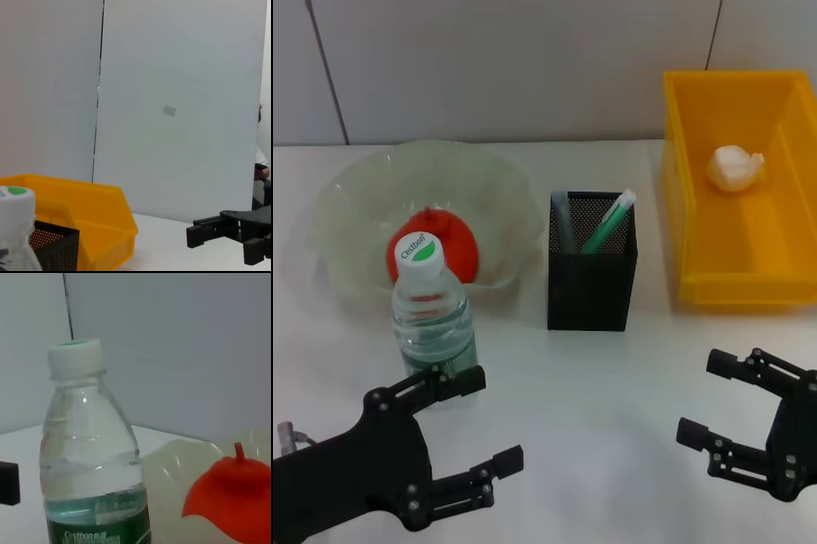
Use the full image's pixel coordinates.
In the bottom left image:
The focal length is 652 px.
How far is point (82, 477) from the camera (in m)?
0.359
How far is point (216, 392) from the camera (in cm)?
75.4
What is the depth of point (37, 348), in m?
0.976
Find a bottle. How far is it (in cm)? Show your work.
Position in the image: (91, 487)
Endpoints: (40, 464), (139, 453)
Apparent size = √((139 - 40)² + (464 - 453)²) = 100 px
True size ≈ 5.7 cm
Depth = focal length · true size / apparent size = 652 · 5.7 / 100 = 37.2 cm
